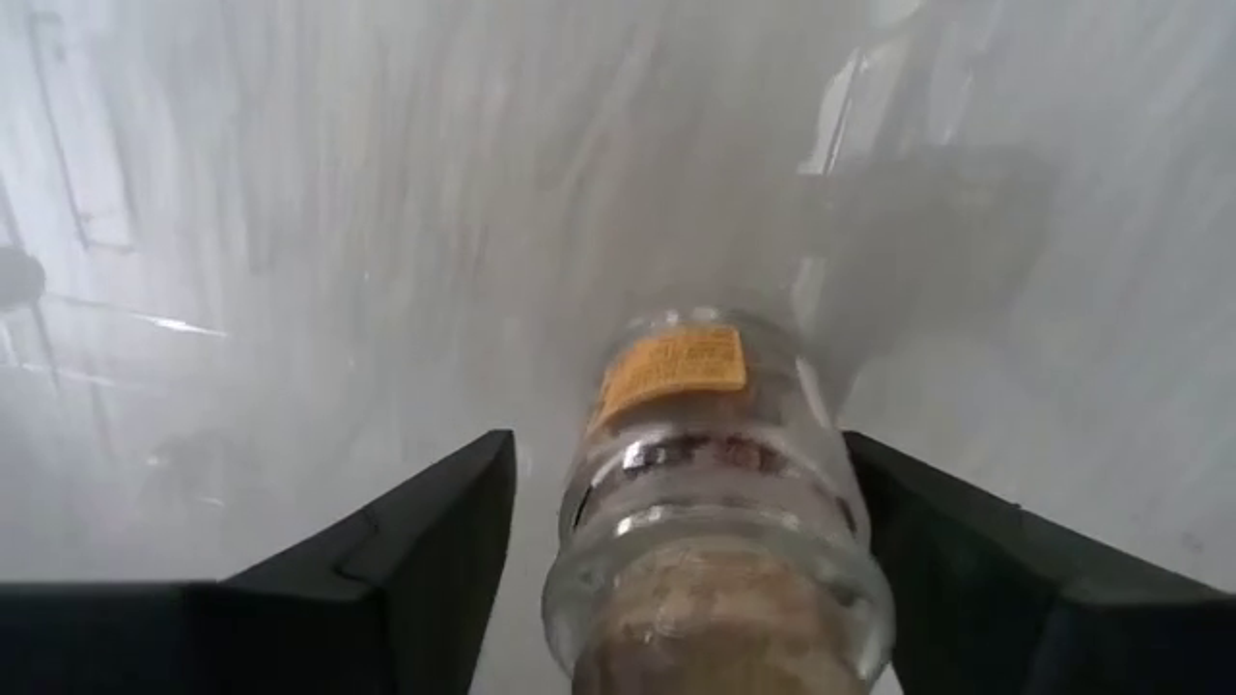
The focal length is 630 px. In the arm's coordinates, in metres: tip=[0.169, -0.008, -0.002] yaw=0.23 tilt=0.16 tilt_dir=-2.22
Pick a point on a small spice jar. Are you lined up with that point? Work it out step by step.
Small spice jar: pixel (719, 587)
Spot straight below the gripper: (681, 435)
Gap right in the image ~ 0.005 m
Gap up in the image ~ 0.020 m (as if seen from straight overhead; perspective puts the point's pixel below the landing spot)
Image right, in the arm's axes = (cos(yaw), sin(yaw)) = (cos(0.23), sin(0.23)) = (0.974, 0.228)
Image up, in the arm's axes = (-sin(yaw), cos(yaw)) = (-0.228, 0.974)
Move = gap right * image right + gap up * image up = 0.005 * (0.974, 0.228) + 0.020 * (-0.228, 0.974) = (0.000, 0.021) m
Target = tip + move = (0.169, -0.008) + (0.000, 0.021) = (0.169, 0.013) m
Length of the move = sqrt(0.000**2 + 0.021**2) = 0.021 m
Lined up (within 0.02 m)? 0.021 >= 0.02, so no
